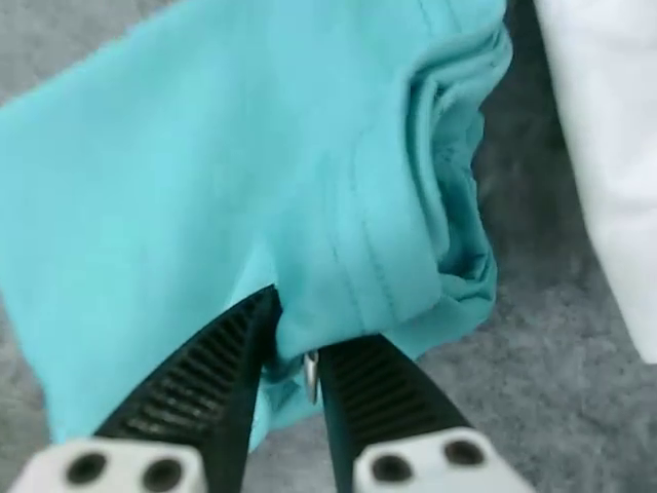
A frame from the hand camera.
Which is farther away in this picture, the point at <323, 433> or the point at <590, 165>?
a: the point at <323, 433>
b: the point at <590, 165>

a

Measure the point at <574, 478> to the teal shirt located at <206, 175>, straight line.
a: 274 millimeters
b: 526 millimeters
c: 143 millimeters

c

So how far away from us is the point at <222, 27> in this picture?
a: 281 millimeters
b: 142 millimeters
c: 71 millimeters

b

Give me the range from the camera to the teal shirt located at <206, 175>.
a: 146 millimeters
b: 312 millimeters

a

Tell me the distance from the viewpoint to the point at <475, 162>.
a: 136 millimeters
b: 68 millimeters
c: 537 millimeters
d: 270 millimeters

a

For this image, determine the depth of the point at <250, 198>.
a: 90 millimeters
b: 142 millimeters

b

Looking at this photo, what's the depth of the point at <574, 478>?
a: 220 millimeters
b: 137 millimeters

b

Quick one: depth of the point at <215, 121>?
a: 145 millimeters
b: 80 millimeters

a

